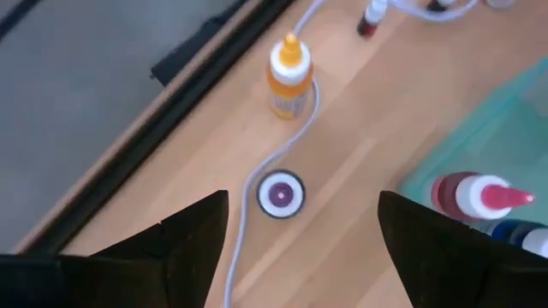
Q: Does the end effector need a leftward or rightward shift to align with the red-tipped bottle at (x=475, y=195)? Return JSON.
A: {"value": "right"}
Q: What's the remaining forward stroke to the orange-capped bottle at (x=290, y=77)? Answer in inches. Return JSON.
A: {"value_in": 3.7}
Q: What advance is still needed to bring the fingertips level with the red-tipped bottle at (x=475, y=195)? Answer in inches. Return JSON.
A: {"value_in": 2.2}
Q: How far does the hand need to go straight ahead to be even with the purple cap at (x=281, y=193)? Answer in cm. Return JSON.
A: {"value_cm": 5.6}
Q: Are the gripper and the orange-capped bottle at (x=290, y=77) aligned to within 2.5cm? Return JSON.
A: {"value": false}
